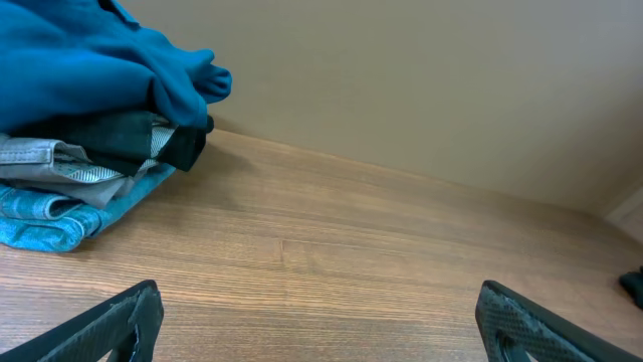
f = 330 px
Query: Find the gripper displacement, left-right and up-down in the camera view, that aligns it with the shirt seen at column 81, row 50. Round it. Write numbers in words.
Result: left by twenty-one centimetres, up by five centimetres
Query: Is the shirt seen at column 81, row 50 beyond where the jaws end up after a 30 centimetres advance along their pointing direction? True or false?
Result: false
